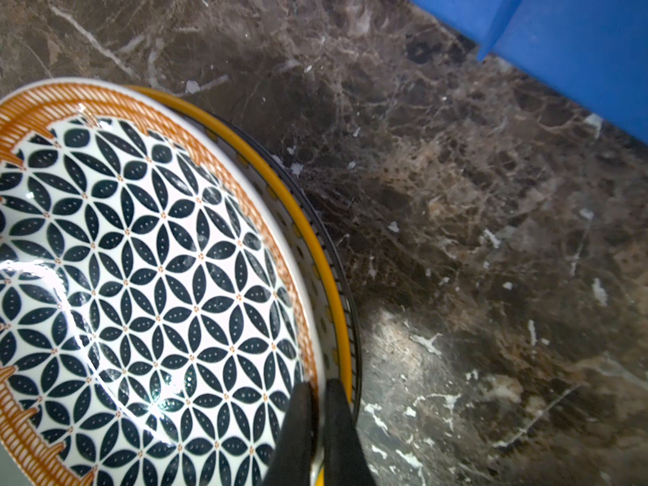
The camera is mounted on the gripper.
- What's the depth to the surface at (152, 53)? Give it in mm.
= 154
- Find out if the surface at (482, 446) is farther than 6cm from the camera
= Yes
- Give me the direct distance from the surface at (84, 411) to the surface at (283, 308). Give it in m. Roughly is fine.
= 0.14
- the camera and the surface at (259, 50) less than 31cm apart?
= Yes
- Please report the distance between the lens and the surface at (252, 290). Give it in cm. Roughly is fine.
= 13
